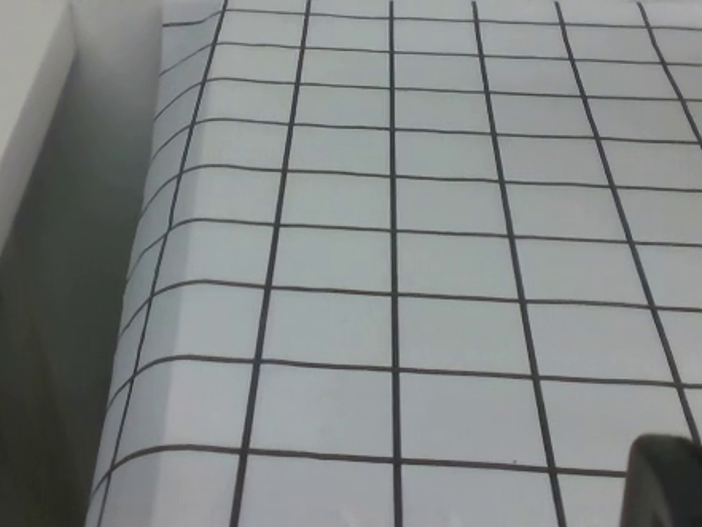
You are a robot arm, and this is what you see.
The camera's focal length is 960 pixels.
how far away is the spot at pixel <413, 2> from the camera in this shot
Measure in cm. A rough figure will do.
It's roughly 54 cm from the lens.
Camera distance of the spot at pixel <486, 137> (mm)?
That's 444 mm.
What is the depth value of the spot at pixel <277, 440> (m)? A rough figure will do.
It's 0.30 m away.
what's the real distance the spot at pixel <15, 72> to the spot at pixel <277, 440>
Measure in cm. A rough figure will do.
It comes to 26 cm.
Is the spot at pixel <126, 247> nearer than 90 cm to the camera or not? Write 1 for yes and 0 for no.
1
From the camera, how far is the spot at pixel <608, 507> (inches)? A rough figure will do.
About 11 in from the camera.
